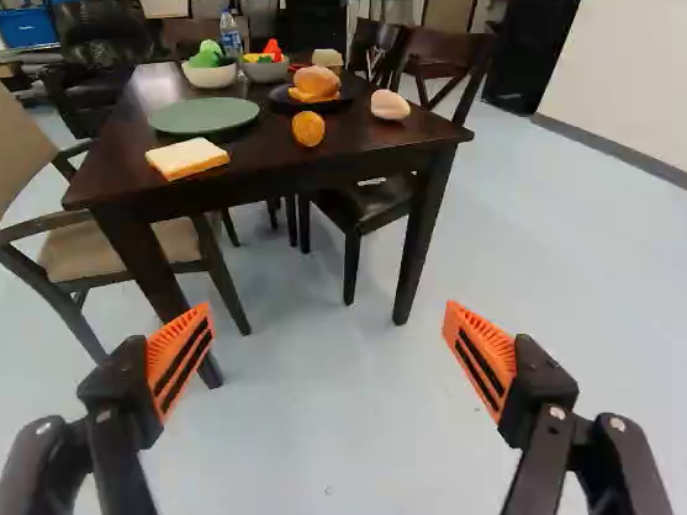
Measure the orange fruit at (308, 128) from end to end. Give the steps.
True size ≈ 6.4 cm
Endpoints: (292, 128), (324, 128)
Size in the image = 324 − 292 = 32 px
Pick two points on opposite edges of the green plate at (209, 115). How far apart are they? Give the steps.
True size ≈ 24.4 cm
Endpoints: (150, 123), (259, 109)
Size in the image = √((259 − 150)² + (123 − 109)²) = 110 px
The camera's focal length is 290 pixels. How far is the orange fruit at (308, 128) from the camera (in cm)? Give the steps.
Depth = focal length × true size ÷ size in the image = 290 × 6.4 ÷ 32 = 58.0 cm
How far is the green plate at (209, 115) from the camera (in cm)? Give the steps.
Depth = focal length × true size ÷ size in the image = 290 × 24.4 ÷ 110 = 64.3 cm
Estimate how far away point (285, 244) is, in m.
1.45
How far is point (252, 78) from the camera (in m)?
0.94
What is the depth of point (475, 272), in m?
1.33
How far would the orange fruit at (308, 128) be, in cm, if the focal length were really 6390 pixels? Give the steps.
Depth = focal length × true size ÷ size in the image = 6390 × 6.4 ÷ 32 = 1278.0 cm
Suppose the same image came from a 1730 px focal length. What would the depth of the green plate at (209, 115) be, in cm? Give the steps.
Depth = focal length × true size ÷ size in the image = 1730 × 24.4 ÷ 110 = 383.7 cm
